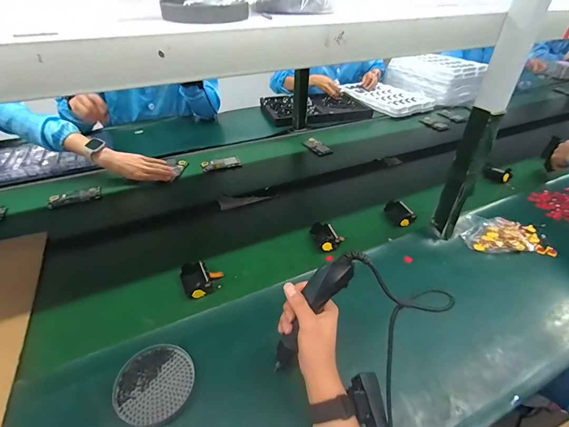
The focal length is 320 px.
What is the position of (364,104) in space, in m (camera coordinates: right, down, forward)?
(0.360, -0.491, 1.454)

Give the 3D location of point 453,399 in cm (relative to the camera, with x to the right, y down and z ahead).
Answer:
(26.1, 28.7, 49.6)

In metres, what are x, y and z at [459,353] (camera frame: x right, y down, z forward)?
(0.305, 0.245, 0.561)

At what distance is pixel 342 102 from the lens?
1504mm

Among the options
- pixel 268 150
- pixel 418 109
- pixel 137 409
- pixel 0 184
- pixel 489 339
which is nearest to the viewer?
pixel 137 409

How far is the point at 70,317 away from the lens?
579 mm

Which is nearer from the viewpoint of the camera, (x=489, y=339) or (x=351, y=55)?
(x=351, y=55)

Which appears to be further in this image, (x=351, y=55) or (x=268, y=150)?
(x=268, y=150)

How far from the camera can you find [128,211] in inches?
37.14

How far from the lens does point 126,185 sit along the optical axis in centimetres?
98.0

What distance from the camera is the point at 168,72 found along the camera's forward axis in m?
0.35

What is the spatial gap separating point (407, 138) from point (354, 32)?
100.0cm

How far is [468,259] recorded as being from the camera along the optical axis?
73.9 centimetres

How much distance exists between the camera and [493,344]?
582 millimetres

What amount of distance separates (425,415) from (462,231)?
45.0cm

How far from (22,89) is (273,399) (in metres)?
0.50

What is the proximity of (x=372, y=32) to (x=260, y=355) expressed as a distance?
20.26 inches

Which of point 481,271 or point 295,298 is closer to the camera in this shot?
point 295,298

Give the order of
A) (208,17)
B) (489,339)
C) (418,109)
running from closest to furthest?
(208,17) → (489,339) → (418,109)

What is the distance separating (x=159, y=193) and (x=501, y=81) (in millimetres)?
889

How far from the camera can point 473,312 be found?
0.64 metres

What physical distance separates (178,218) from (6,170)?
587mm

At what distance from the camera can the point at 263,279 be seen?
674 mm
